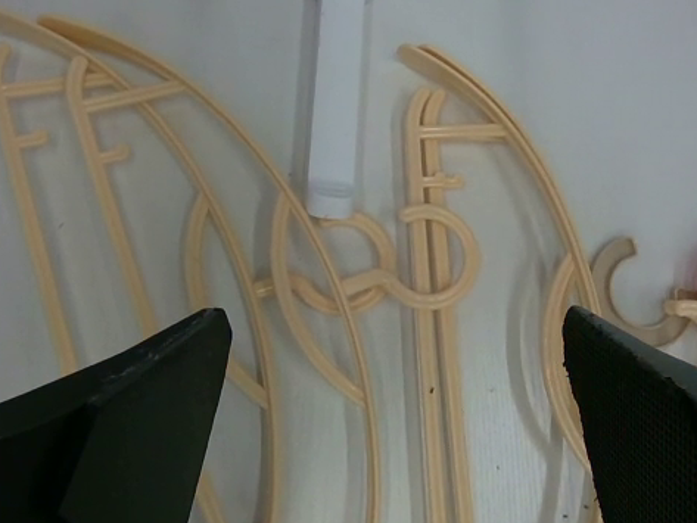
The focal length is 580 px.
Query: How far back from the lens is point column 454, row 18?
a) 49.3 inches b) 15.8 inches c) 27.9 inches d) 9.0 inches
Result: b) 15.8 inches
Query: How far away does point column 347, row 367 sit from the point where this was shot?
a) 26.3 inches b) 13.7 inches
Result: b) 13.7 inches
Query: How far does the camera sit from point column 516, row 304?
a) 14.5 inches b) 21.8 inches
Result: a) 14.5 inches
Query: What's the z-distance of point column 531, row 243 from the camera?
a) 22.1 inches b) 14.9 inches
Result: b) 14.9 inches
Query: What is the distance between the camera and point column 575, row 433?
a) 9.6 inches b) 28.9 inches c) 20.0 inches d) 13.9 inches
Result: d) 13.9 inches
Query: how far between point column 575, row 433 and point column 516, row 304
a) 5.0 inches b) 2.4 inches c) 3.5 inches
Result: c) 3.5 inches
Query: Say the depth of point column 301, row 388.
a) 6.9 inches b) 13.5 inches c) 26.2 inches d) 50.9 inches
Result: b) 13.5 inches
